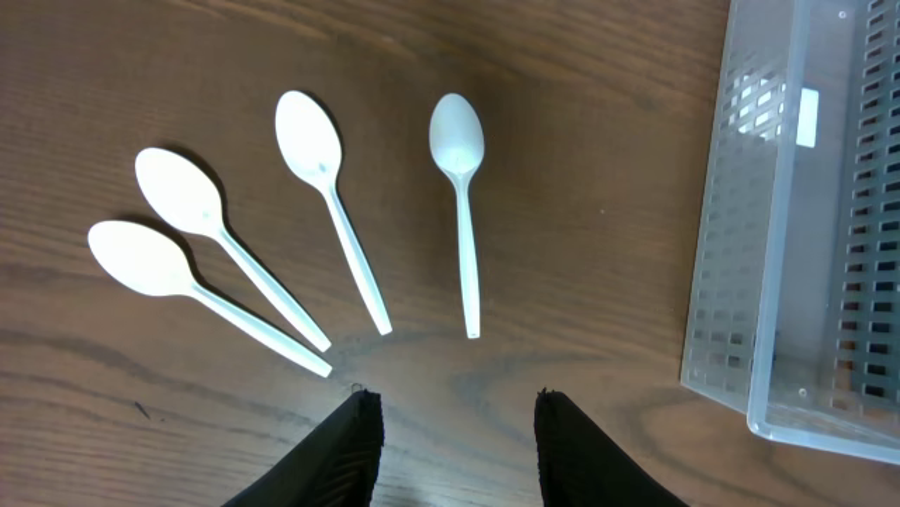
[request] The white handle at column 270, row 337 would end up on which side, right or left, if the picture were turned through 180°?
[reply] right
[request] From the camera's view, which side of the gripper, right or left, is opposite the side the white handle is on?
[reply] right
